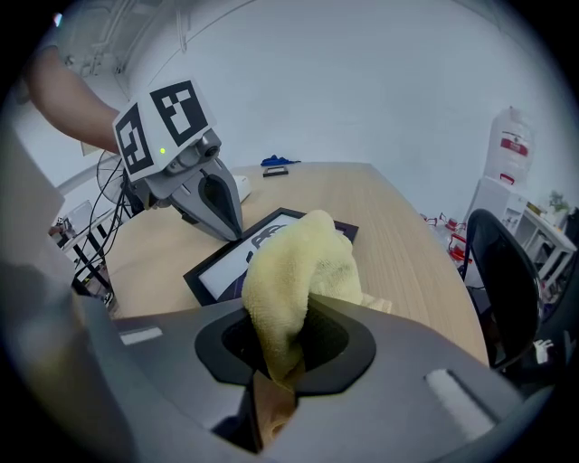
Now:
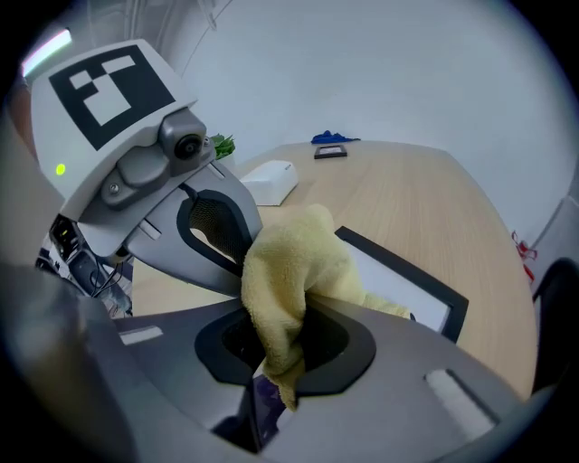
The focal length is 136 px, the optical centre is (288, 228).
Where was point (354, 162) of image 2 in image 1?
[294, 178]
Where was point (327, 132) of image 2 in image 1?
[274, 156]
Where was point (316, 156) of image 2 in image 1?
[264, 175]
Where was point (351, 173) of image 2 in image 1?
[290, 184]
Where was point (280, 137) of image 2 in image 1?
[234, 160]
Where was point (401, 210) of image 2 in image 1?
[320, 199]
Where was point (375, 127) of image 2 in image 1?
[312, 151]
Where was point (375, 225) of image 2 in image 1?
[302, 207]
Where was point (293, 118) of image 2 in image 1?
[246, 143]
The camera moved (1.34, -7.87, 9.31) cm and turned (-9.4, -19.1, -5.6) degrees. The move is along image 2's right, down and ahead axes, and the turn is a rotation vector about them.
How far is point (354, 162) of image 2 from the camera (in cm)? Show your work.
In image 1: (294, 178)
Lens distortion: too large to triangulate
Depth by eye ≈ 35.8 cm
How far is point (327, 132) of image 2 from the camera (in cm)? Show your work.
In image 1: (274, 156)
Lens distortion: too large to triangulate
Depth by eye ≈ 67.1 cm
